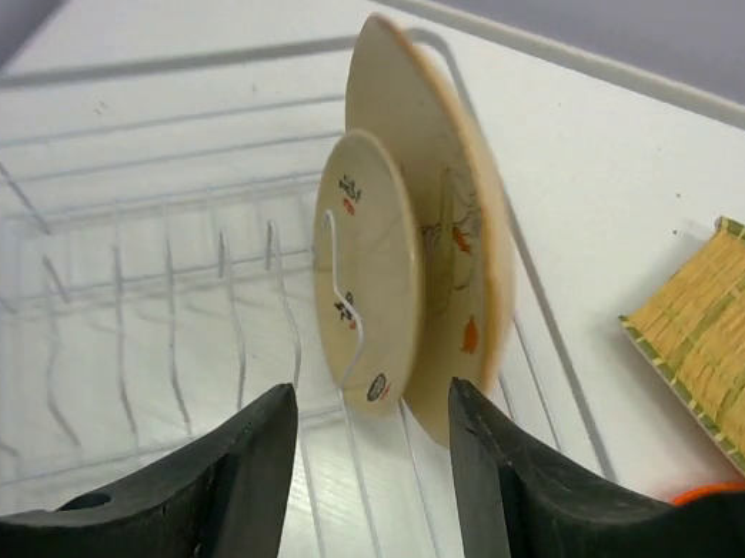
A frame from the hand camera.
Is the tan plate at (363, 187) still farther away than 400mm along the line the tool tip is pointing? No.
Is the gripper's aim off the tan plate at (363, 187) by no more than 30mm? No.
